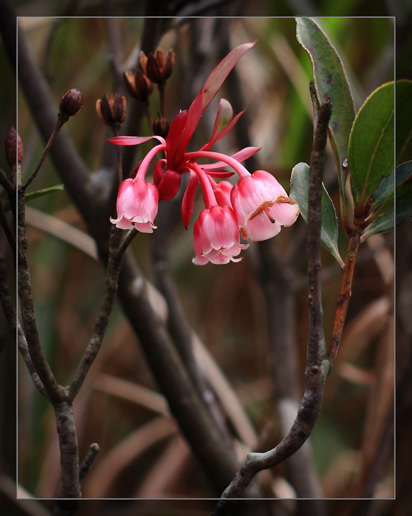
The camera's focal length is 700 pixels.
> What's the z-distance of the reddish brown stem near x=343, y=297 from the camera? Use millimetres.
about 124 mm
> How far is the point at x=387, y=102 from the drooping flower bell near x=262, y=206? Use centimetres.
about 2.9 cm
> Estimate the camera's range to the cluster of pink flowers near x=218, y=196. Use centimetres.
about 12.9 cm
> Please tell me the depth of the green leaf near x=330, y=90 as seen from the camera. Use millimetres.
about 124 mm
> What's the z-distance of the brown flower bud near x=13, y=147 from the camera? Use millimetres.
about 127 mm
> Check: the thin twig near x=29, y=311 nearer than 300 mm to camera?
yep
